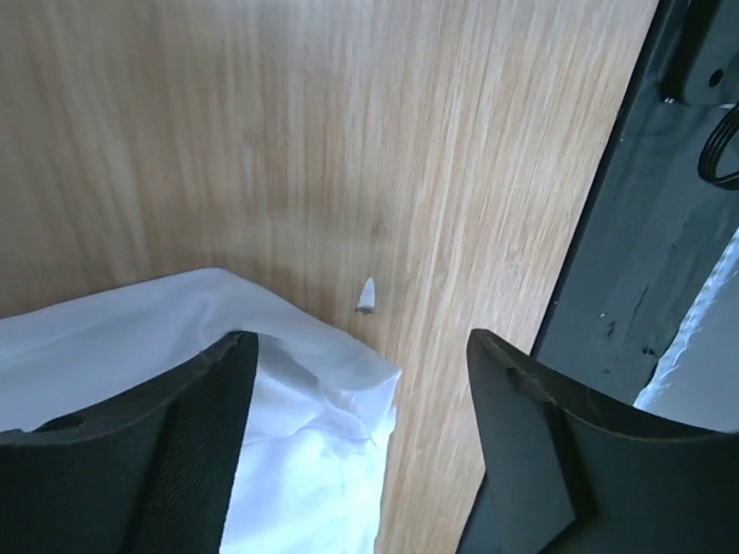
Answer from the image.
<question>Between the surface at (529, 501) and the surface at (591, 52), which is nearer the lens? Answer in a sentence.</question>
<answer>Of the surface at (591, 52) and the surface at (529, 501), the one in front from the camera's view is the surface at (529, 501).</answer>
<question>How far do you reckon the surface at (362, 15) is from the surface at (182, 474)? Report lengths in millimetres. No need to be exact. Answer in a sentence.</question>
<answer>The straight-line distance between the surface at (362, 15) and the surface at (182, 474) is 112 mm.</answer>
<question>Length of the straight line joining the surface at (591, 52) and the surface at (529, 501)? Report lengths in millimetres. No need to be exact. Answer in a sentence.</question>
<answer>The surface at (591, 52) and the surface at (529, 501) sit about 137 mm from each other.</answer>
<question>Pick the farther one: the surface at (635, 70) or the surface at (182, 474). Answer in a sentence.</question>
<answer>Ranking the surface at (635, 70) and the surface at (182, 474) by depth, the farther comes out as the surface at (635, 70).</answer>
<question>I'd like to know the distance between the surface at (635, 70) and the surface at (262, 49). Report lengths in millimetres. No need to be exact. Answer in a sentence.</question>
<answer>Going straight from the surface at (635, 70) to the surface at (262, 49) covers 131 mm.</answer>
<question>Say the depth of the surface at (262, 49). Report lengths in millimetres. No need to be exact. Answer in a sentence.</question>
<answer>Relative to the camera, the surface at (262, 49) sits at a depth of 114 mm.</answer>
